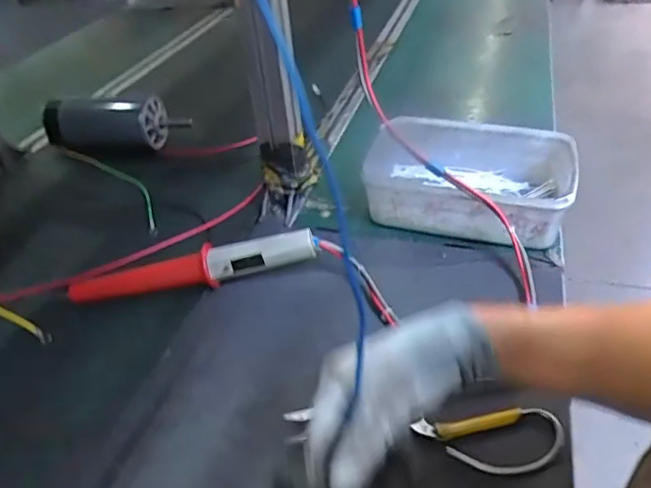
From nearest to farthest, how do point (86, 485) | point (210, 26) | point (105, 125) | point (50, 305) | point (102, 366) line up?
point (86, 485), point (102, 366), point (50, 305), point (105, 125), point (210, 26)

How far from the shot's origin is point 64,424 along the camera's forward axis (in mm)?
476

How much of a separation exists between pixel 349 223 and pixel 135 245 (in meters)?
0.25

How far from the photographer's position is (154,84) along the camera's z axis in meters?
1.29

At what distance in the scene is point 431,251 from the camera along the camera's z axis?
0.58 meters

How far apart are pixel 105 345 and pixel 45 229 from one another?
0.27 m

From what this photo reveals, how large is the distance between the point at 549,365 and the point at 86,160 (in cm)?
70.4

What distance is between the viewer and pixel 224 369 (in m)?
0.48

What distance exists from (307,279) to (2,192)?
0.50 meters

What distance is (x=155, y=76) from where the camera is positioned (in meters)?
1.29

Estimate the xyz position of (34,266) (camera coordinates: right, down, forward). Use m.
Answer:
(-0.356, 0.027, 0.698)

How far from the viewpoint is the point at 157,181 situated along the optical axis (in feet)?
2.48

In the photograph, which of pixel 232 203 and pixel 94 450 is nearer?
pixel 94 450

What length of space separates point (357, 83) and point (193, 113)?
0.52 m

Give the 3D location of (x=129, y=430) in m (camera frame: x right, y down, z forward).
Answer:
(-0.157, 0.150, 0.455)

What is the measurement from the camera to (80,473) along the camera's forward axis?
0.43 m

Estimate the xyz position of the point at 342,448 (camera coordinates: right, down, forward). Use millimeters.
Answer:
(11, 124, 337)

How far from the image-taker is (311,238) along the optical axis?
21.31 inches

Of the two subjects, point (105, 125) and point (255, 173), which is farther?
point (105, 125)

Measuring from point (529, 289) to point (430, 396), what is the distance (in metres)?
0.24

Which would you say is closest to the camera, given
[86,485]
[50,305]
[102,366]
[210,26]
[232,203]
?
[86,485]

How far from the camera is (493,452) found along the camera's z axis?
0.40 meters

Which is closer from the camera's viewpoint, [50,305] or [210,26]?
[50,305]
